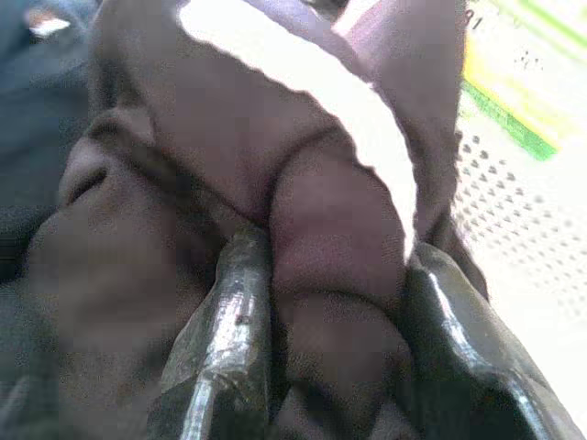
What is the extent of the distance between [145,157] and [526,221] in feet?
0.516

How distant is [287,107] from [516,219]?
13.8cm

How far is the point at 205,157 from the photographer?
0.085 meters

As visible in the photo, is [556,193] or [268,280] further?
[556,193]

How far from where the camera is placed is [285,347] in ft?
0.219

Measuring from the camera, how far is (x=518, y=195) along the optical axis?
0.160 m

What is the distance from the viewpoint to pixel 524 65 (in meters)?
0.129

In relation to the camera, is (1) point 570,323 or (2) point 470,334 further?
(1) point 570,323

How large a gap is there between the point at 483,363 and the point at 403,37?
0.075m

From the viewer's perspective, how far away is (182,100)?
0.084 meters

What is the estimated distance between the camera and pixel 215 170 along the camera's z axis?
0.085 m

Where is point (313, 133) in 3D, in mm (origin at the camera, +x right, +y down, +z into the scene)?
(3, -17, 73)

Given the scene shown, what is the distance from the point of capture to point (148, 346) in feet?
0.279

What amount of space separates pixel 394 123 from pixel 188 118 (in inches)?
1.80

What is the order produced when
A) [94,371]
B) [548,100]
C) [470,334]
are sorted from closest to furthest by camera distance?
[470,334], [94,371], [548,100]

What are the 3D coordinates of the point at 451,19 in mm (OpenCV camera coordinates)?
(41, -53, 99)

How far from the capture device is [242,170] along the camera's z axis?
0.082m

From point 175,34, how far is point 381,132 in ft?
0.161

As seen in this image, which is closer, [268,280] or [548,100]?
[268,280]

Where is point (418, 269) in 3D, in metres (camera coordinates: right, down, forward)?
(0.024, 0.010, 0.072)

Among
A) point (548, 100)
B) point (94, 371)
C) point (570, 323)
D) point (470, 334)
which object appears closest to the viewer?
point (470, 334)

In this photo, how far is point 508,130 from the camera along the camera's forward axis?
0.477 feet

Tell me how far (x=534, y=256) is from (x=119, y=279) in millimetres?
174
